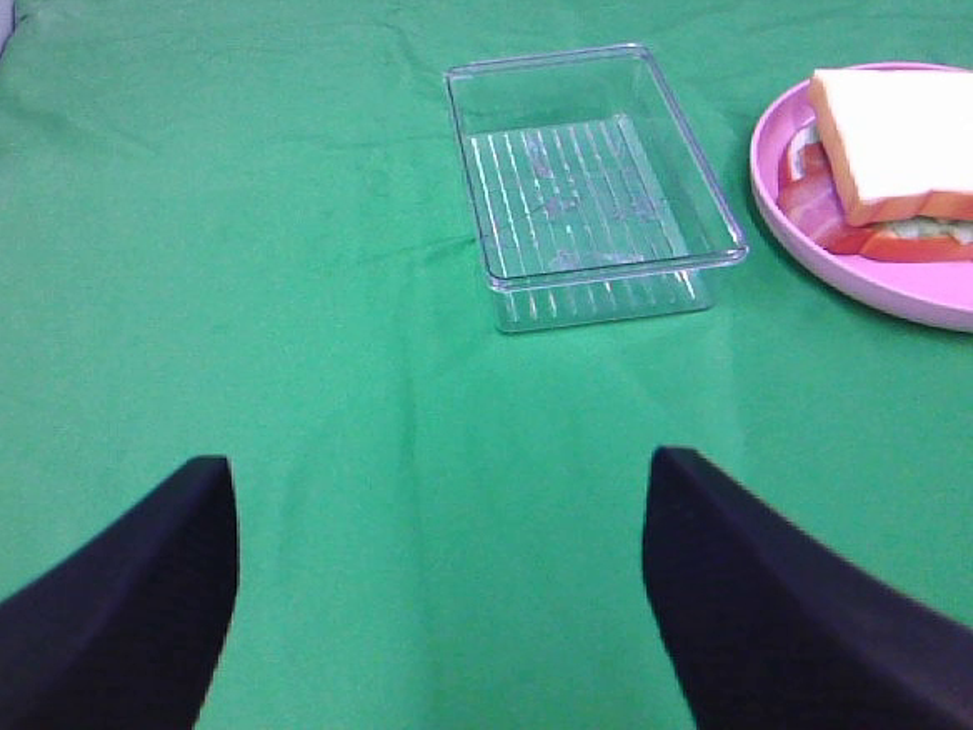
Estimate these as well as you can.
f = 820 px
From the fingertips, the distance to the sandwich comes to 15.8 inches.
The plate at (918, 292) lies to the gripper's right.
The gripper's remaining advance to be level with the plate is 12.3 inches.
